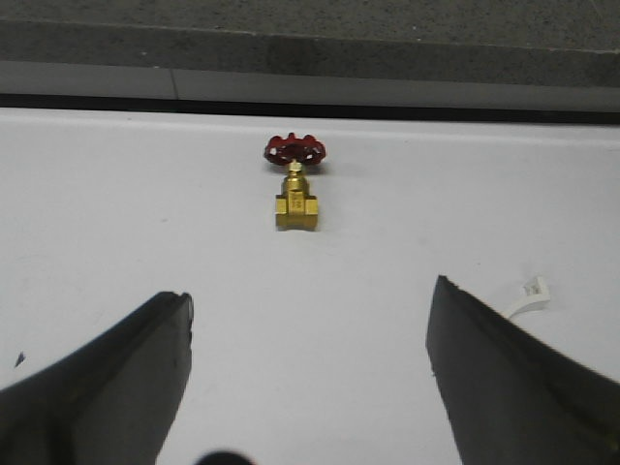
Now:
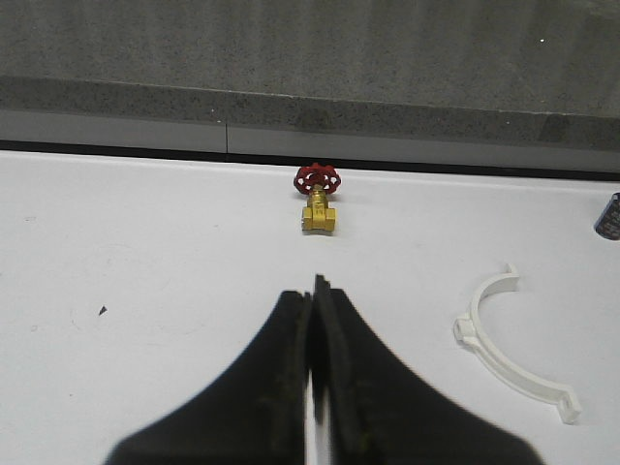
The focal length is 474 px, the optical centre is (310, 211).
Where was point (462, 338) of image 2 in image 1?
hidden
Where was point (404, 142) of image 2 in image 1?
[413, 85]
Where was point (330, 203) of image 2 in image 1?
[313, 182]
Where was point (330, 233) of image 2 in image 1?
[312, 229]
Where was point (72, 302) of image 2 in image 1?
out of view
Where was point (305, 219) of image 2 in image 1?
[279, 213]
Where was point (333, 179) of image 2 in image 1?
[316, 150]
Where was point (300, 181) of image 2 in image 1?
[273, 152]
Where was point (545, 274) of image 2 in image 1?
[582, 283]
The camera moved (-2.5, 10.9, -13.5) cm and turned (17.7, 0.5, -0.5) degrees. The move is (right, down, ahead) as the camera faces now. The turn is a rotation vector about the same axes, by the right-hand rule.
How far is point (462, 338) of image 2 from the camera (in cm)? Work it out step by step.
Same point in image 1: hidden, so can't triangulate
Depth by eye ~ 40.1 cm
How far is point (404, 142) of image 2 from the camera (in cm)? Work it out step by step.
Same point in image 1: (413, 85)
Lens distortion: small
With the camera's turn undone = (413, 85) rotated by (-17.7, -0.5, 0.5) degrees = (406, 235)
Disparity in y = 235 - 142 = 93 px
Pixels from centre = 235 - 211 = 24 px
Depth = (focal length * move down - pixels from centre * move ahead) / disparity = (474 * 10.9 - 24 * (-13.5)) / 93 = (5166.6 - (-324)) / 93 = 5490.6 / 93 = 59.0 cm
